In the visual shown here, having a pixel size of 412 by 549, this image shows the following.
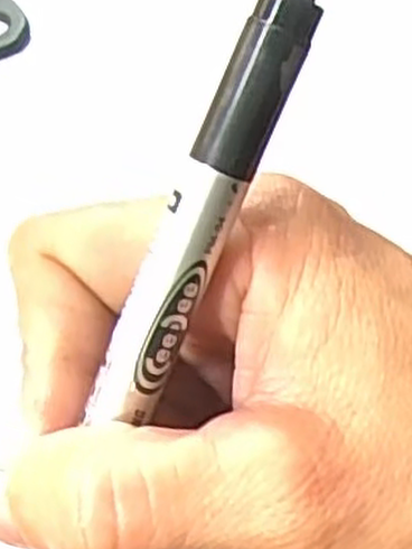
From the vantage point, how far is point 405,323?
13.2cm

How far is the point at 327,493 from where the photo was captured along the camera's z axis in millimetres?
122

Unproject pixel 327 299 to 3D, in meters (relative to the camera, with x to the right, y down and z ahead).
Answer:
(0.018, 0.004, 0.132)

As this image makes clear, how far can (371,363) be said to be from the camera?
5.08 inches

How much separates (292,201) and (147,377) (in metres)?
0.036

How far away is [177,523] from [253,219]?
4.8 centimetres

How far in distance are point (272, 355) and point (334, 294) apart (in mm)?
13

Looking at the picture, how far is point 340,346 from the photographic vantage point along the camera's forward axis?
130 mm

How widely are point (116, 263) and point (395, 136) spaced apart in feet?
4.380

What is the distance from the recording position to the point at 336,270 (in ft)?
0.440

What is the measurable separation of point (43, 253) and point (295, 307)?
0.041 metres

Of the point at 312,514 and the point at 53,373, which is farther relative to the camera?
the point at 53,373

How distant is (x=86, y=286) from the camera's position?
0.142 m

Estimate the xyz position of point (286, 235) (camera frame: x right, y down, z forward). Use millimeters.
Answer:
(12, -6, 136)

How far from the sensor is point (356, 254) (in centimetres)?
13.7

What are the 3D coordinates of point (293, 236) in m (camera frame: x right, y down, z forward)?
(0.013, -0.006, 0.136)

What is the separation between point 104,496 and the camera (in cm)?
12.2

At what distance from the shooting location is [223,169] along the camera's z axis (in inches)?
4.94

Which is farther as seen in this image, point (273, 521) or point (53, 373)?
point (53, 373)
